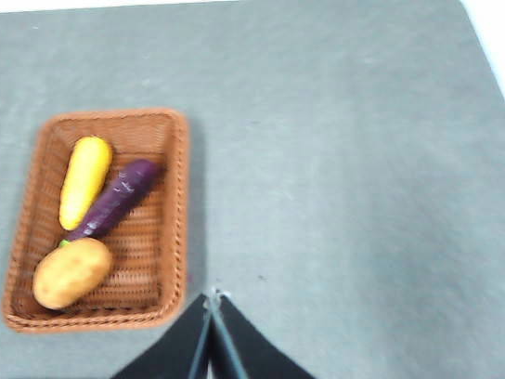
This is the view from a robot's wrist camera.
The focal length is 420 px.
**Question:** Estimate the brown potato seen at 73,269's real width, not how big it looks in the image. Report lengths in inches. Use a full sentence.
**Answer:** The real width of the brown potato seen at 73,269 is roughly 2.3 in.

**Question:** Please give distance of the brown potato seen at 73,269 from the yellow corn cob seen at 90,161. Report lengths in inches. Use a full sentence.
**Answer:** A straight line from the brown potato seen at 73,269 to the yellow corn cob seen at 90,161 would be 6.0 in long.

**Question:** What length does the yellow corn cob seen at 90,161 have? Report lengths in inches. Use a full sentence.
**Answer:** Based on the photo, the length of the yellow corn cob seen at 90,161 is estimated at 5.0 in.

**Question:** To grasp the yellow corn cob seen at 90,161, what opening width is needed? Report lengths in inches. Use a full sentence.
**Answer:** The real width of the yellow corn cob seen at 90,161 is roughly 1.7 in.

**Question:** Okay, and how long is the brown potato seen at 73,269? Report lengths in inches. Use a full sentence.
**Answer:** Along its longest axis, the brown potato seen at 73,269 measures 3.5 in.

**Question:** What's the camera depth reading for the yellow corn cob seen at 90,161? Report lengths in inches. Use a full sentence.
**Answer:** The yellow corn cob seen at 90,161 sits 20.8 in from the camera.

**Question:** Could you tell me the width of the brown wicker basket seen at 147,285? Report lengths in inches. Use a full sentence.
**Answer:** The brown wicker basket seen at 147,285 measures 7.6 in across.

